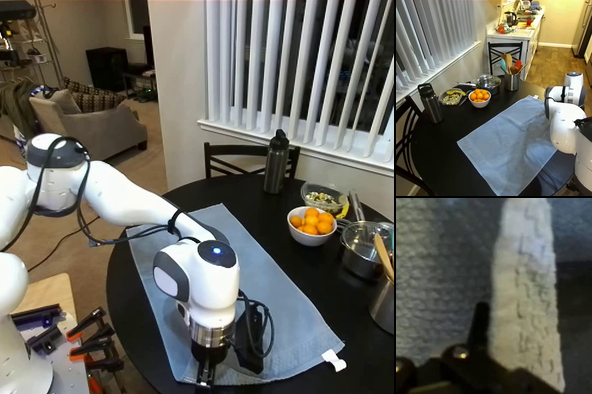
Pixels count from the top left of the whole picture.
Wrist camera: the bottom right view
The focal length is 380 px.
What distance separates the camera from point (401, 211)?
147 mm

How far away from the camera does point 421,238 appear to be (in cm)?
15.2

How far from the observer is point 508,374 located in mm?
99

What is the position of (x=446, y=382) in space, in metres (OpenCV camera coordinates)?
(-0.013, 0.025, 0.114)

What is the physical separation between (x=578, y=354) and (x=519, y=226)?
0.084 m

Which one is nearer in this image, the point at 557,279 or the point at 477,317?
the point at 477,317

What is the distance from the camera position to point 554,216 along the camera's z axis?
0.160 meters

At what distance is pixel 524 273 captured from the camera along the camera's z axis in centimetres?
14.1

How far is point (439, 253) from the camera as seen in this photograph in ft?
0.513

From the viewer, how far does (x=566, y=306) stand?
0.588 feet

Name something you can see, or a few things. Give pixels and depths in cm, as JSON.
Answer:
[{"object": "pale strip", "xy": [525, 301], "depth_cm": 14.2}]

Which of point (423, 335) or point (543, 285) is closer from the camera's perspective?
point (543, 285)

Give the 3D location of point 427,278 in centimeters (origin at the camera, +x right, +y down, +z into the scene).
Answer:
(-2.7, -0.7, 15.9)

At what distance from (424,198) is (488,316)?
0.051 m

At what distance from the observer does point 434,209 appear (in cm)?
14.9

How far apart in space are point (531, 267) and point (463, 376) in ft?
0.173

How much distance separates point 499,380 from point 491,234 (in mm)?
77
